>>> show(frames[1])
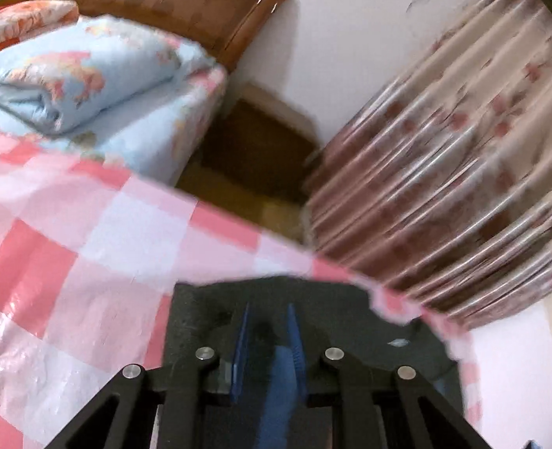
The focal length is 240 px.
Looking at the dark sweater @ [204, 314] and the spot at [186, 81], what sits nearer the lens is the dark sweater @ [204, 314].
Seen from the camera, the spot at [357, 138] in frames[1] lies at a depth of 1106 mm.
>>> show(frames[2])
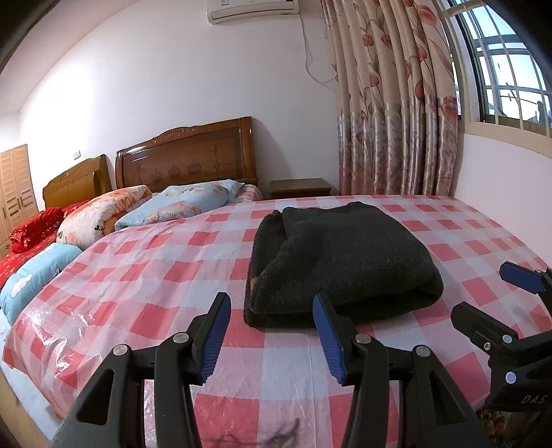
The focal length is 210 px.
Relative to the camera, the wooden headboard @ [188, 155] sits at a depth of 1577 mm.
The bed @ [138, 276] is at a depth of 297 mm.
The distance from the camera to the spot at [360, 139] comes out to 1146 mm.
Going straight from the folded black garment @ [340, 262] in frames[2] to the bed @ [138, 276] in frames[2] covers 307 mm.
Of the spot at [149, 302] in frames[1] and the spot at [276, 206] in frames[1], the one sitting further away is the spot at [276, 206] in frames[1].
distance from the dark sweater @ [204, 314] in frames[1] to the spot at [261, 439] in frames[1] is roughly 73 mm
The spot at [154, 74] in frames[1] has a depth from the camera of 519 mm.
